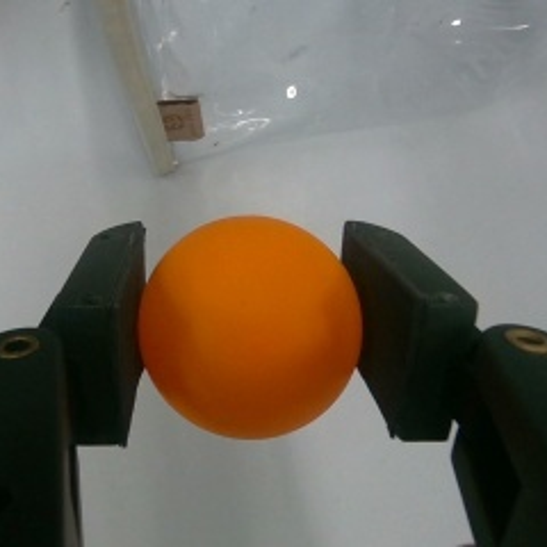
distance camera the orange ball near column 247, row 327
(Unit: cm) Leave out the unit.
8.7
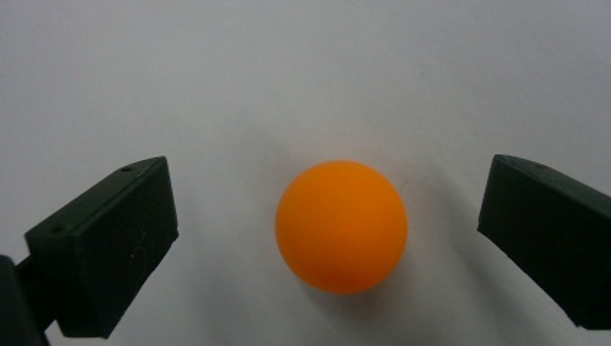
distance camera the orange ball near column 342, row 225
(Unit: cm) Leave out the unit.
8.8
